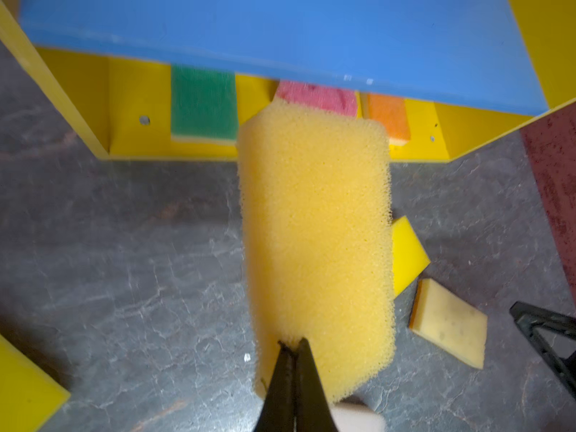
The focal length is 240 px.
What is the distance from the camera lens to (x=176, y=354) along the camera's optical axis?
0.23m

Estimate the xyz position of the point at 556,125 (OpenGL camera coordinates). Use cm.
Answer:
(59.7, 18.7, -52.2)

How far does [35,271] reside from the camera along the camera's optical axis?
0.698 ft

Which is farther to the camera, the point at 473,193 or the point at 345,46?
the point at 473,193

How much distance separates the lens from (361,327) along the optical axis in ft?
0.36

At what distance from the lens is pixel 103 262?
23.0 cm

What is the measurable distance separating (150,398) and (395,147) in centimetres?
41.1

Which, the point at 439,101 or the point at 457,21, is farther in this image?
the point at 457,21

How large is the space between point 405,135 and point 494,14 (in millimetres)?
161

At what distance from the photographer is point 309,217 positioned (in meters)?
0.10

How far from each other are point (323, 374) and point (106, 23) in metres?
0.20

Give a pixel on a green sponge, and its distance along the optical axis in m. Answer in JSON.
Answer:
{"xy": [202, 104], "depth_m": 0.261}

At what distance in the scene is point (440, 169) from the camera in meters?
0.41

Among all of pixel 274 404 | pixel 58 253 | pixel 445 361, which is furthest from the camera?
pixel 445 361

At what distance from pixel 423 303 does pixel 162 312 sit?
310 millimetres

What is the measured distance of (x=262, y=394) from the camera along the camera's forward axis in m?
0.10

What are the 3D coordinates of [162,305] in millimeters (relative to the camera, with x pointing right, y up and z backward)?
(-120, -80, -237)

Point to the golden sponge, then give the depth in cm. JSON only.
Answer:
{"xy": [314, 231], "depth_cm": 10.0}

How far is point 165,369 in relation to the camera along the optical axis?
0.23 meters
